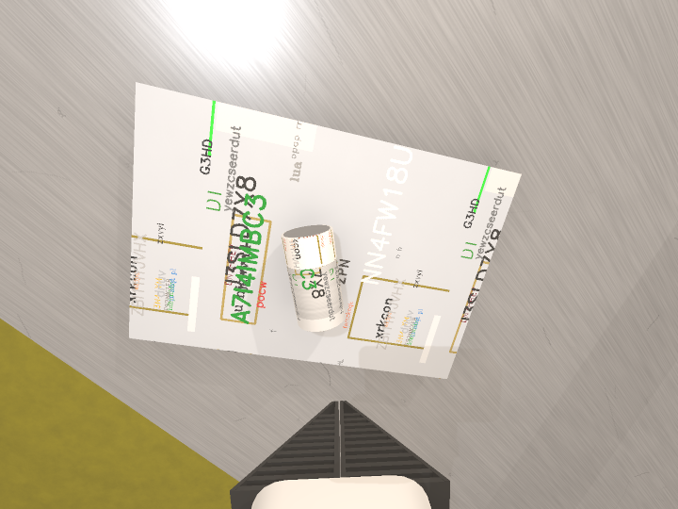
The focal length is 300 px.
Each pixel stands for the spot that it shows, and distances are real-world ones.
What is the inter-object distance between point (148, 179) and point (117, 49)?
66 millimetres

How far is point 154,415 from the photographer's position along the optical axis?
0.702 ft

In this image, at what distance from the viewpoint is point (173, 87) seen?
157 millimetres

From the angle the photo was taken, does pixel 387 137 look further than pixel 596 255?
No

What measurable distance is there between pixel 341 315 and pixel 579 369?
20.6 cm

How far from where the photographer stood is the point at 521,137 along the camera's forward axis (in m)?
0.179

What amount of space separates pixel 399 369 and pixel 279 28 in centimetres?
20.4

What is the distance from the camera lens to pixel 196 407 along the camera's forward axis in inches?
8.46

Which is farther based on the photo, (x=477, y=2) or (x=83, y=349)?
(x=83, y=349)

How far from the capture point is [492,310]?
0.212 m

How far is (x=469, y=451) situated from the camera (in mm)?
249

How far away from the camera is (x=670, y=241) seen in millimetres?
208

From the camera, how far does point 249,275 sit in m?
0.170

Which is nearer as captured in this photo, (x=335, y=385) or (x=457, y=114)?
(x=457, y=114)

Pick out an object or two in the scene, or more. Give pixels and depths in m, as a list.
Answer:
- battery [314,277]: 0.146 m
- book [290,179]: 0.157 m

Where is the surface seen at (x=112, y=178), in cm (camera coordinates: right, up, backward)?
(-12.4, 4.2, -16.7)

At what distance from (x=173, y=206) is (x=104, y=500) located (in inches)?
57.72

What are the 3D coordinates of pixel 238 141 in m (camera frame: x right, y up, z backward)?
(-0.049, 0.055, -0.149)
